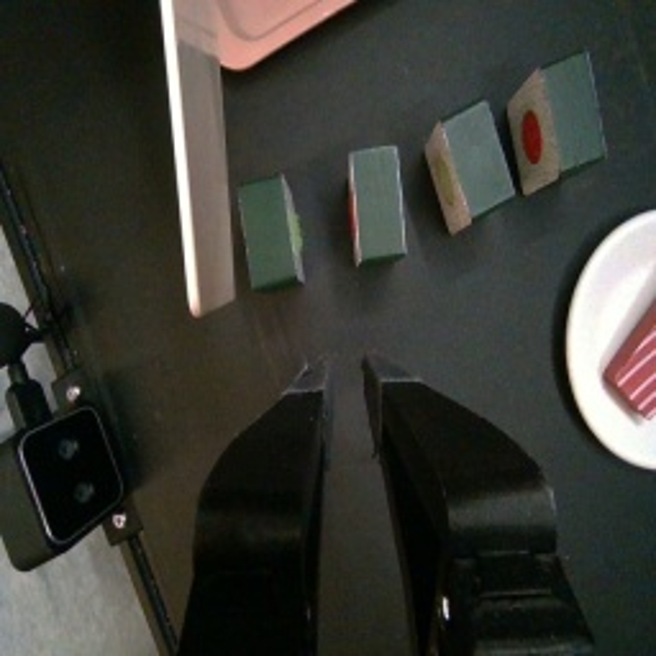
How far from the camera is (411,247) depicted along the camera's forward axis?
0.22 metres

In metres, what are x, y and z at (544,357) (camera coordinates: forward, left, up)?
(0.220, -0.120, -0.012)

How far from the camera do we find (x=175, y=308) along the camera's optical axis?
0.23 metres

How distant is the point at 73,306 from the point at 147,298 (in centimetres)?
4.6

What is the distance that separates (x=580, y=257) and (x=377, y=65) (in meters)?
0.14

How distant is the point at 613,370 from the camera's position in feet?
0.71

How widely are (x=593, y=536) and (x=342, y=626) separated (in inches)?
5.74

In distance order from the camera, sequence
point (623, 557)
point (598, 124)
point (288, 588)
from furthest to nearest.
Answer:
point (623, 557) → point (598, 124) → point (288, 588)

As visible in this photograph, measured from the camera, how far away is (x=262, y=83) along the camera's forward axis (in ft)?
0.74

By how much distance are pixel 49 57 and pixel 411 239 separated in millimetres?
226

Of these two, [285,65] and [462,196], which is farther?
[285,65]

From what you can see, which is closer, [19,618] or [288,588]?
[288,588]

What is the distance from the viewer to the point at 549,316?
0.721 ft

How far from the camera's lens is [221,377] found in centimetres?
22.9

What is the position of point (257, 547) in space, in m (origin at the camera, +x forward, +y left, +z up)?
(0.070, 0.012, -0.029)

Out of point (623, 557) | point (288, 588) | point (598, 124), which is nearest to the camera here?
point (288, 588)

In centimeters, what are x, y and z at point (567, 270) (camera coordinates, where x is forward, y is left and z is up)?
(21.8, -13.1, 2.4)

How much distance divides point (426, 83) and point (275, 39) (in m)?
0.09

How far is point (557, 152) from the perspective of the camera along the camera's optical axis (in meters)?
0.18

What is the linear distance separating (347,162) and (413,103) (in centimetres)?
4.4

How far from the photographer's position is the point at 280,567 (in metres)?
0.07

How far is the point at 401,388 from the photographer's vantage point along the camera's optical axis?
0.367ft

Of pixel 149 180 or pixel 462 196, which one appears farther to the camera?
pixel 149 180
